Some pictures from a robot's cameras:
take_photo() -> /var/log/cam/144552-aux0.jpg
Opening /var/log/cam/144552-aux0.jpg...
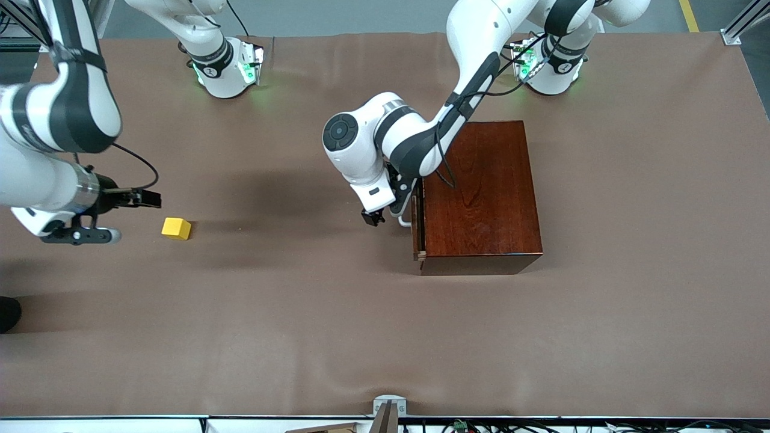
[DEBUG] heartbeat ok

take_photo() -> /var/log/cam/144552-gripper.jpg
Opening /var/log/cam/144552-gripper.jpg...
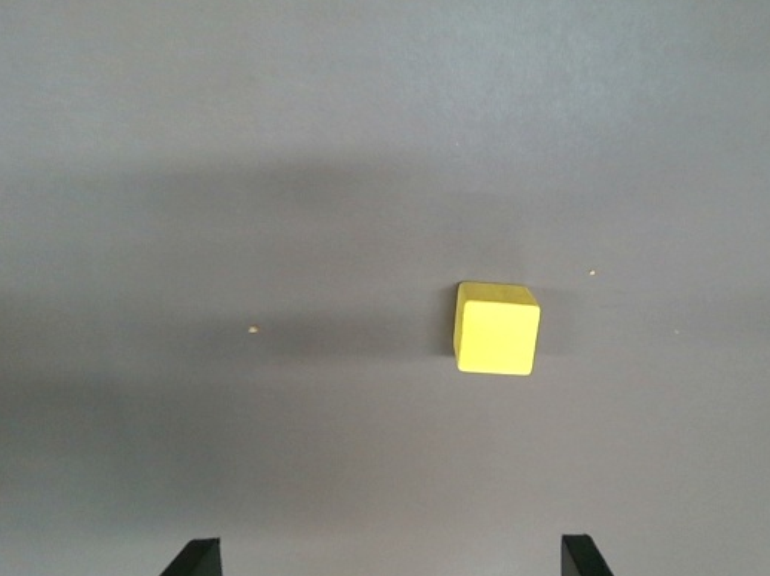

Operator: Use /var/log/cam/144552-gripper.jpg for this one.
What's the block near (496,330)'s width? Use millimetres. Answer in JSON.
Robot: {"value_mm": 56}
